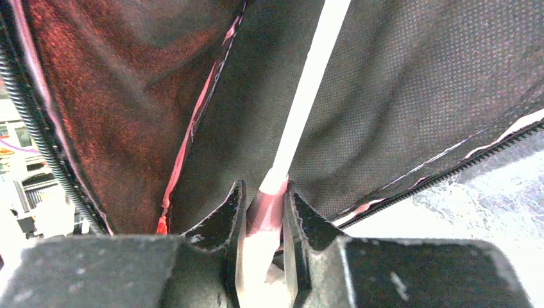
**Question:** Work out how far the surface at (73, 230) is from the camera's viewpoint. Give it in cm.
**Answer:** 88.9 cm.

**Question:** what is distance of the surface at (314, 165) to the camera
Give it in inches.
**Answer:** 7.0 in.

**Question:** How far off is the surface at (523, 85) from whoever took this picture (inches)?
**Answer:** 4.0 in.

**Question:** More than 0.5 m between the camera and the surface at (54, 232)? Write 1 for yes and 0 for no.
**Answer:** 1

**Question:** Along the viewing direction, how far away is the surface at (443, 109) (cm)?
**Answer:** 12.1 cm.

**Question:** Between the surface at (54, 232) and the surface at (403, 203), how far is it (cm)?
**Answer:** 106.2 cm.

